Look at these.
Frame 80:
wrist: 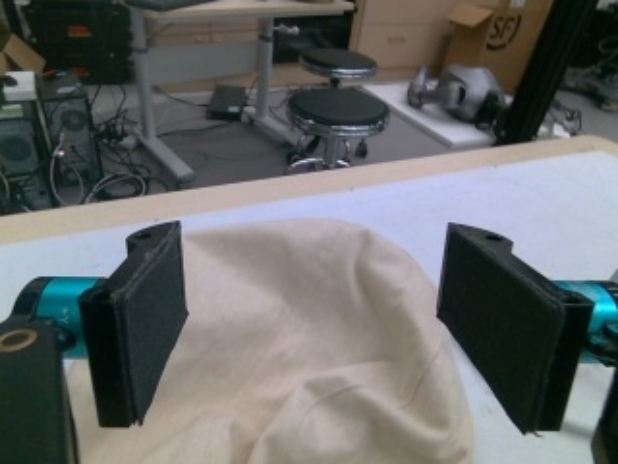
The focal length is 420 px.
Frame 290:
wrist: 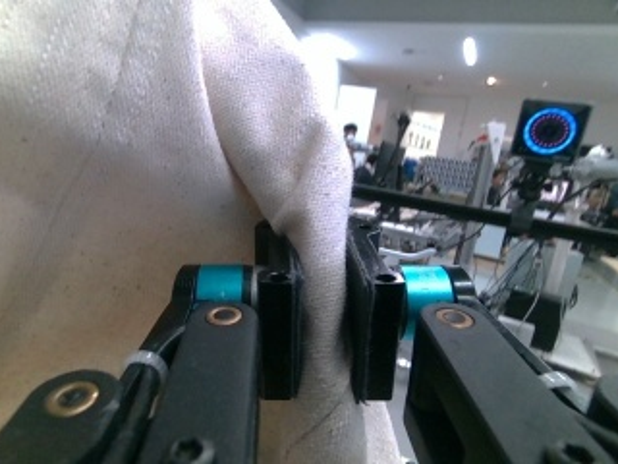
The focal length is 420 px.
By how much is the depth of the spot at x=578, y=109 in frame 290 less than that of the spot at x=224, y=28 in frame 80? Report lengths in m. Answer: 1.456 m
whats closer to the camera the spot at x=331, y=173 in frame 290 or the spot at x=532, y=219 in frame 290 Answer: the spot at x=331, y=173 in frame 290
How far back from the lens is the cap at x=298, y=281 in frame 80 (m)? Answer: 0.267 m
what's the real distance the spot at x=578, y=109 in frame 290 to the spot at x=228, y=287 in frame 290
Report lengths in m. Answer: 1.039 m
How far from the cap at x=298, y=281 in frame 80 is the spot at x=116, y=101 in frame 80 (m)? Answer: 2.442 m
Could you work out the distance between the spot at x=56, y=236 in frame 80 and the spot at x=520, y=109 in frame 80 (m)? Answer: 1.442 m
